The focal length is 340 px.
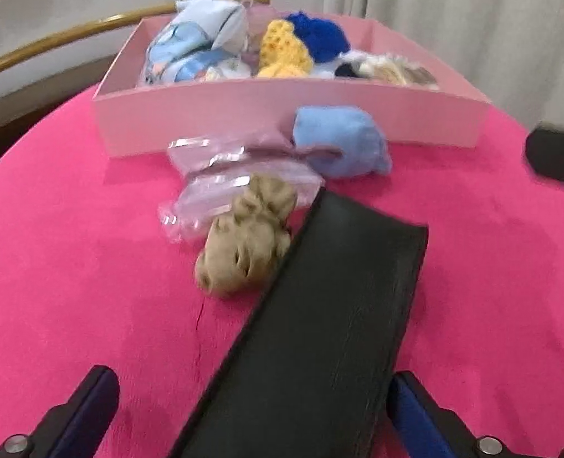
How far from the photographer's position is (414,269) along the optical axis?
125mm

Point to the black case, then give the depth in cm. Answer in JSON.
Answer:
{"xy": [305, 377], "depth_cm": 9.9}

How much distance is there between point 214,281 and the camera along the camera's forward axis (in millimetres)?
124

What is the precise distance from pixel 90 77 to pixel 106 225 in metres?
1.282

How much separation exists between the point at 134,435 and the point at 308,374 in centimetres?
6.1

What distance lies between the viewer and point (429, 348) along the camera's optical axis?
0.413 feet

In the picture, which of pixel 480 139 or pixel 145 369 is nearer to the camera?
pixel 145 369

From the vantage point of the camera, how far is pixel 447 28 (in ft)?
3.221

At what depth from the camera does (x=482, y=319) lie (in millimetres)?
137

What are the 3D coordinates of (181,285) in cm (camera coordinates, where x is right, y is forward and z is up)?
(-4.0, 13.6, -2.2)

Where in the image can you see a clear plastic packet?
(216, 165)

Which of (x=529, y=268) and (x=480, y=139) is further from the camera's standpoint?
(x=480, y=139)

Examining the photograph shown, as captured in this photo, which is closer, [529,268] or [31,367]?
[31,367]

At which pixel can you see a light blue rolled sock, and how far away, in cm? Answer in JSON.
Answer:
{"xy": [338, 142], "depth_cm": 16.7}

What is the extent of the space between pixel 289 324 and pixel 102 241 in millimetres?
95

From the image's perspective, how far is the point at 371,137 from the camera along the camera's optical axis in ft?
0.557

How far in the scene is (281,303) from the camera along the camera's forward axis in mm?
115

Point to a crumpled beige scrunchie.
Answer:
(244, 237)

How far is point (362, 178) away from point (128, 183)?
12.6 centimetres

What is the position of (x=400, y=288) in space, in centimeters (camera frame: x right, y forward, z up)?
(4.3, 12.0, -2.0)

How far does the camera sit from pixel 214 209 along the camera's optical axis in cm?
14.3
